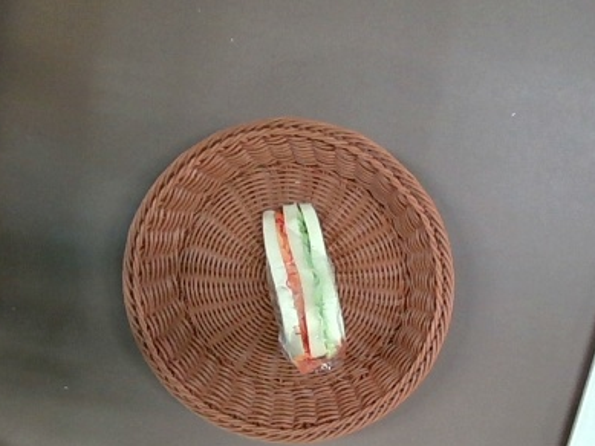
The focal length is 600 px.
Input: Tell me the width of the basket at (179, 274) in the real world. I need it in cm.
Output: 29.2
